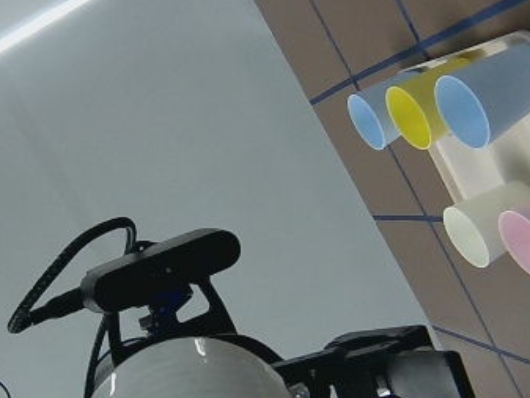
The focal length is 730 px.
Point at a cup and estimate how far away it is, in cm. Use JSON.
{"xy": [488, 96], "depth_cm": 63.9}
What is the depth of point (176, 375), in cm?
18.1
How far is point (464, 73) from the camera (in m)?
0.656
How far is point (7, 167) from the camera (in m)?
2.410
